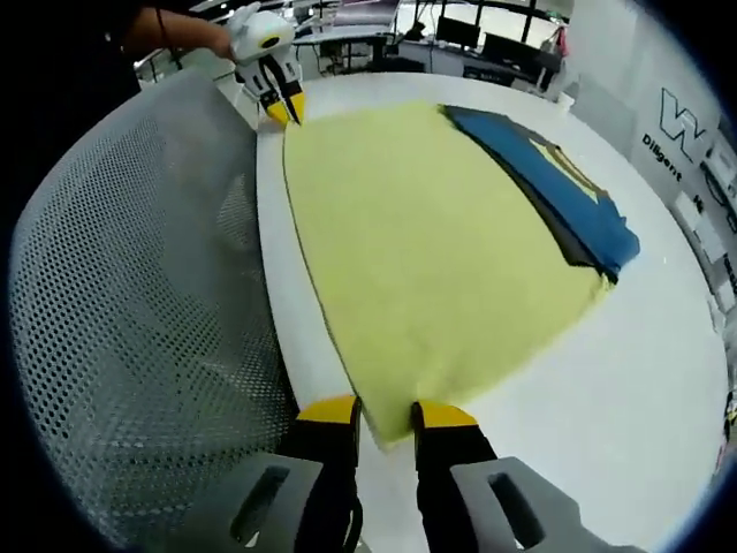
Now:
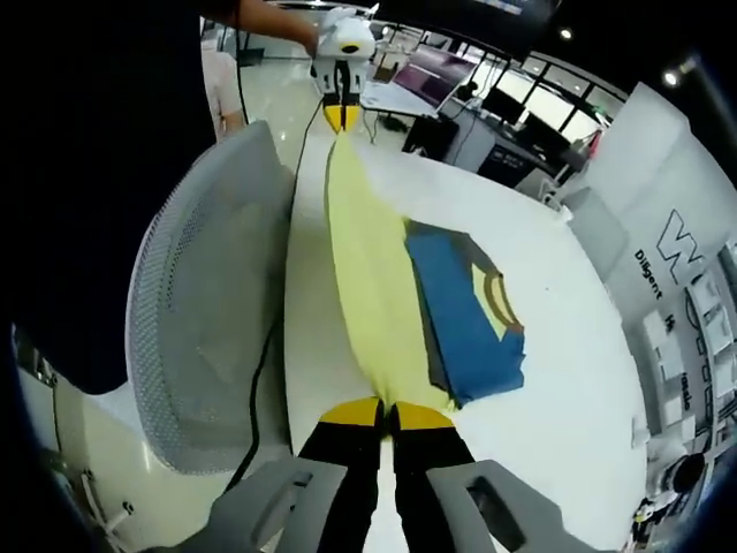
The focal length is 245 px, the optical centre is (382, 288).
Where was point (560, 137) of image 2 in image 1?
[525, 47]
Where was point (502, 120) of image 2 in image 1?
[462, 46]
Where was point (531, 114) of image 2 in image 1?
[488, 34]
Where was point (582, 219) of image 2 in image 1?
[584, 105]
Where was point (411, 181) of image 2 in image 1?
[394, 87]
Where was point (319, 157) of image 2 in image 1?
hidden
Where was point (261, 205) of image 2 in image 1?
[212, 135]
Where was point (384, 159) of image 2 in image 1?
[355, 81]
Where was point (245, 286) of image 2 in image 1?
[194, 216]
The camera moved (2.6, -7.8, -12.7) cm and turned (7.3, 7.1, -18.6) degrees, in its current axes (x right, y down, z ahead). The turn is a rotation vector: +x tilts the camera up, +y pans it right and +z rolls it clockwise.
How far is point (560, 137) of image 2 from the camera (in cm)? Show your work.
Same point in image 1: (525, 47)
Lens distortion: too large to triangulate
Depth by eye: about 216.6 cm
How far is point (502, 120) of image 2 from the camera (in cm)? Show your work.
Same point in image 1: (462, 46)
Lens distortion: too large to triangulate
Depth by eye: about 215.9 cm
